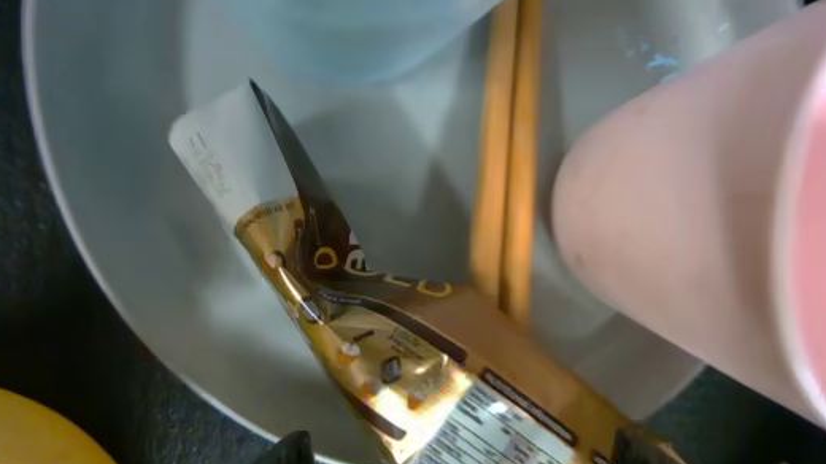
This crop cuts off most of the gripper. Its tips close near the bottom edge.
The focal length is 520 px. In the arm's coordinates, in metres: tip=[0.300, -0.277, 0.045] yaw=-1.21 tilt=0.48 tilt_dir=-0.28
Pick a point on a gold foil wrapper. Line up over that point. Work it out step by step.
Gold foil wrapper: pixel (436, 377)
Going straight down, the gripper lands at: (448, 438)
Gap right in the picture ≈ -0.003 m
Gap up in the picture ≈ 0.013 m
Picture right, in the arm's axes = (cos(yaw), sin(yaw)) = (cos(-1.21), sin(-1.21)) = (0.353, -0.936)
Picture up, in the arm's axes = (-sin(yaw), cos(yaw)) = (0.936, 0.353)
Move = gap right × picture right + gap up × picture up = -0.003 × (0.353, -0.936) + 0.013 × (0.936, 0.353) = (0.011, 0.007) m
Goal = tip + move = (0.300, -0.277) + (0.011, 0.007) = (0.311, -0.270) m
Length of the move = √(0.011² + 0.007²) = 0.013 m
Lined up before the move (within 0.02 m)? 0.013 < 0.02, so yes
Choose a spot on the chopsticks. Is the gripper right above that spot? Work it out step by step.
Chopsticks: pixel (505, 180)
Going straight down, the gripper lands at: (448, 438)
Gap right in the picture ≈ 0.023 m
Gap up in the picture ≈ 0.055 m
Picture right, in the arm's axes = (cos(yaw), sin(yaw)) = (cos(-1.21), sin(-1.21)) = (0.353, -0.936)
Picture up, in the arm's axes = (-sin(yaw), cos(yaw)) = (0.936, 0.353)
Move = gap right × picture right + gap up × picture up = 0.023 × (0.353, -0.936) + 0.055 × (0.936, 0.353) = (0.060, -0.002) m
Goal = tip + move = (0.300, -0.277) + (0.060, -0.002) = (0.360, -0.279) m
Length of the move = √(0.060² + (-0.002)²) = 0.060 m
Lined up (within 0.02 m)? 0.060 ≥ 0.02, so no
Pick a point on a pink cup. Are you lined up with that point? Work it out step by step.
Pink cup: pixel (721, 226)
Going straight down, the gripper lands at: (448, 438)
Gap right in the picture ≈ 0.030 m
Gap up in the picture ≈ 0.043 m
Picture right, in the arm's axes = (cos(yaw), sin(yaw)) = (cos(-1.21), sin(-1.21)) = (0.353, -0.936)
Picture up, in the arm's axes = (-sin(yaw), cos(yaw)) = (0.936, 0.353)
Move = gap right × picture right + gap up × picture up = 0.030 × (0.353, -0.936) + 0.043 × (0.936, 0.353) = (0.051, -0.013) m
Goal = tip + move = (0.300, -0.277) + (0.051, -0.013) = (0.351, -0.290) m
Length of the move = √(0.051² + (-0.013)²) = 0.053 m
Lined up (within 0.02 m)? 0.053 ≥ 0.02, so no
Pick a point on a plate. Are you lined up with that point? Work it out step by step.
Plate: pixel (132, 256)
Going straight down, the gripper lands at: (448, 438)
Gap right in the picture ≈ -0.064 m
Gap up in the picture ≈ 0.036 m
Picture right, in the arm's axes = (cos(yaw), sin(yaw)) = (cos(-1.21), sin(-1.21)) = (0.353, -0.936)
Picture up, in the arm's axes = (-sin(yaw), cos(yaw)) = (0.936, 0.353)
Move = gap right × picture right + gap up × picture up = -0.064 × (0.353, -0.936) + 0.036 × (0.936, 0.353) = (0.011, 0.073) m
Goal = tip + move = (0.300, -0.277) + (0.011, 0.073) = (0.311, -0.204) m
Length of the move = √(0.011² + 0.073²) = 0.074 m
Lined up (within 0.02 m)? 0.074 ≥ 0.02, so no
